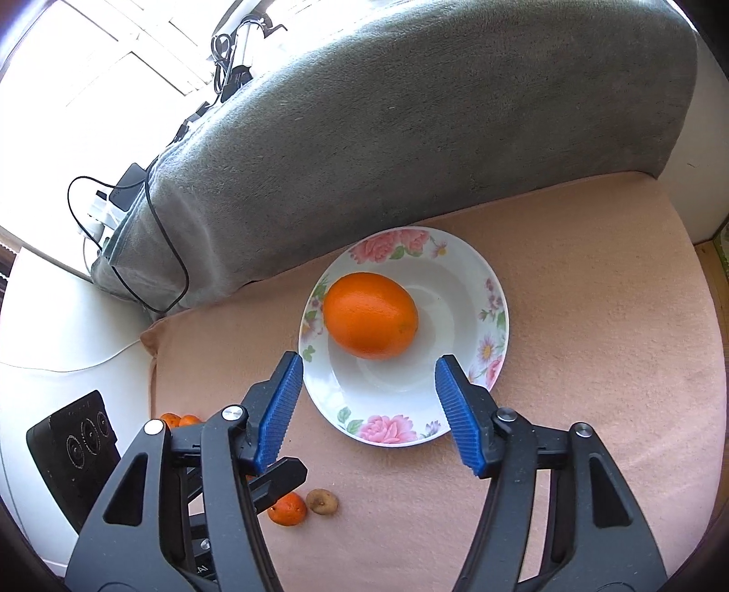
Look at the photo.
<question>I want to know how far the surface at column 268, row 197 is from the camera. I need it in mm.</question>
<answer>197 mm.</answer>
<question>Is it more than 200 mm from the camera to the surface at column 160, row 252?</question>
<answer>Yes.</answer>
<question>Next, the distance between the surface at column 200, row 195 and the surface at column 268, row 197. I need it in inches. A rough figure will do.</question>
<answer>2 in.</answer>
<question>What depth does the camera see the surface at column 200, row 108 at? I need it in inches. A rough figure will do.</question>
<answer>10 in.</answer>
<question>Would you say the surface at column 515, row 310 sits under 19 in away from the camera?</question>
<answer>Yes.</answer>
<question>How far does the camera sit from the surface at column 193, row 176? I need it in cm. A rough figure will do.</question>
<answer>17 cm.</answer>
